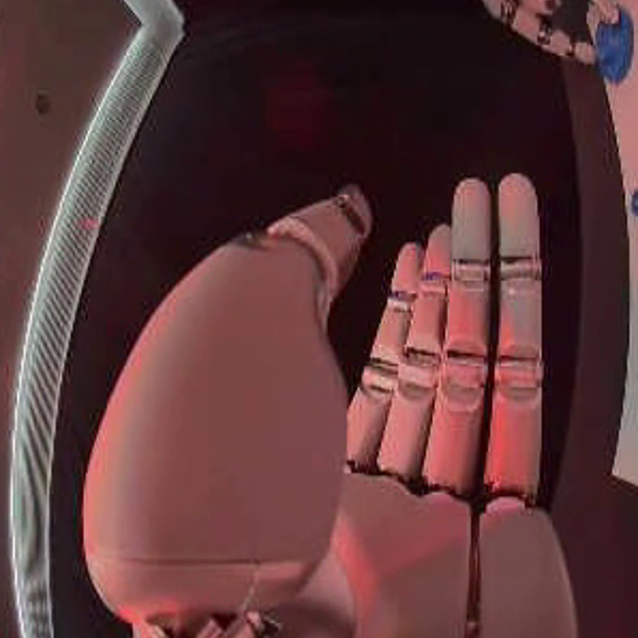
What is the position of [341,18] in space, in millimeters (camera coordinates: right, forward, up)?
(69, 667, 714)

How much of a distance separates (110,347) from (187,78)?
2.846 ft

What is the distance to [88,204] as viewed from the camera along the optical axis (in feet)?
2.885

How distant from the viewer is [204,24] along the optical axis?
1.009 m

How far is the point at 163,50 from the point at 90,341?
3.689 feet

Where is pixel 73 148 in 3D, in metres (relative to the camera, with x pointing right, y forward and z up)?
(-1.005, 0.833, 0.544)

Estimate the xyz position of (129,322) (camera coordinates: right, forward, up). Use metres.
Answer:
(-0.542, 0.720, -0.013)

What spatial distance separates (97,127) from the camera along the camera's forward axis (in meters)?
0.881

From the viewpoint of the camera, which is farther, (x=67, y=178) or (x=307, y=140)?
(x=67, y=178)

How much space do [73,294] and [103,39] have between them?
0.973 m

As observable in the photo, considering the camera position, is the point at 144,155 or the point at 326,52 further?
the point at 144,155

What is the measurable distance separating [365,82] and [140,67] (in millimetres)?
1123

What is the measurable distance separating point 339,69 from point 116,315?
33.38 inches

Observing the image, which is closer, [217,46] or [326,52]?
[326,52]

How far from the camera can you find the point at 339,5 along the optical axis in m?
0.688

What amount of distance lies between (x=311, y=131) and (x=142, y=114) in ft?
3.046

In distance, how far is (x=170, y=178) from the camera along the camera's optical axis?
780 mm

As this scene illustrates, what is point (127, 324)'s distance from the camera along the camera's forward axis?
722 mm

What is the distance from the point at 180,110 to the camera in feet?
2.831

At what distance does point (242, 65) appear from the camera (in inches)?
30.77

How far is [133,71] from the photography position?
3.126 ft
